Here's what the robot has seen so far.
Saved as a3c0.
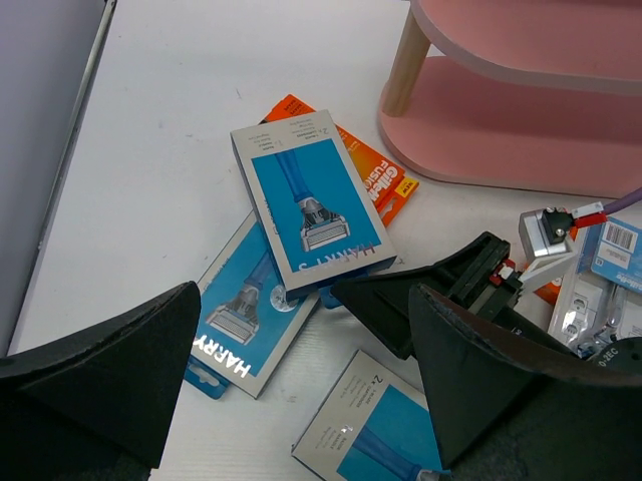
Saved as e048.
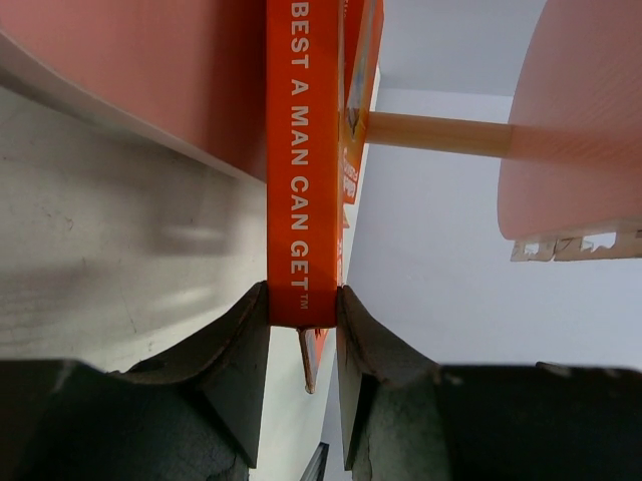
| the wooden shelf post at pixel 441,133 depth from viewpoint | 34.4 centimetres |
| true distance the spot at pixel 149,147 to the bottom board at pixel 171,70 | 4.6 centimetres |
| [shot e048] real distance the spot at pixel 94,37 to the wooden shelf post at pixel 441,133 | 29.6 centimetres |
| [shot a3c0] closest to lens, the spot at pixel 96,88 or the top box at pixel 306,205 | the top box at pixel 306,205 |
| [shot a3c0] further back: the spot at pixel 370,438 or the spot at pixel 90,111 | the spot at pixel 90,111 |
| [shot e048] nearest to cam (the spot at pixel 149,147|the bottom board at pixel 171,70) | the bottom board at pixel 171,70 |
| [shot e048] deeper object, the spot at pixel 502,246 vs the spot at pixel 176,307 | the spot at pixel 502,246 |
